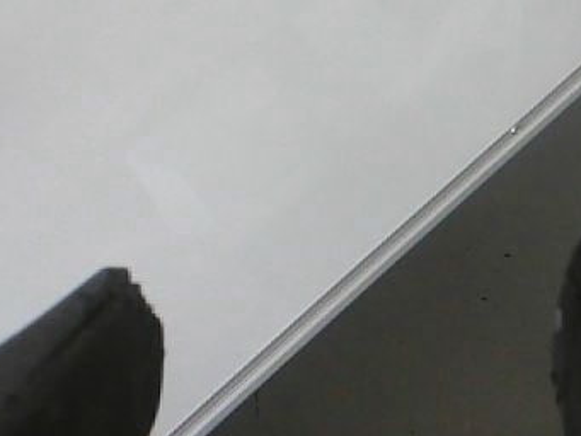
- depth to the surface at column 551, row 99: 47.7cm
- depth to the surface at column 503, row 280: 114.2cm
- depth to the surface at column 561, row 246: 113.9cm
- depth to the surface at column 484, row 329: 112.8cm
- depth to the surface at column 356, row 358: 115.1cm
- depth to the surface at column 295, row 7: 36.7cm
